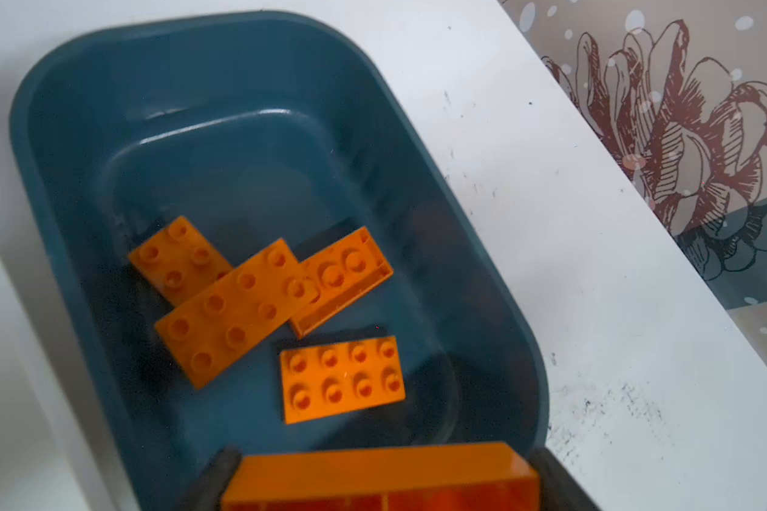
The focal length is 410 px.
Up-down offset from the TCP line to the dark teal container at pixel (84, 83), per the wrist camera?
Go 6.2 centimetres up.

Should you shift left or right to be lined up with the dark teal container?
Left for the dark teal container.

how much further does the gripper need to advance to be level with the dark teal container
Looks like 12.3 centimetres.

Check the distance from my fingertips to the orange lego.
1.8 centimetres, roughly.

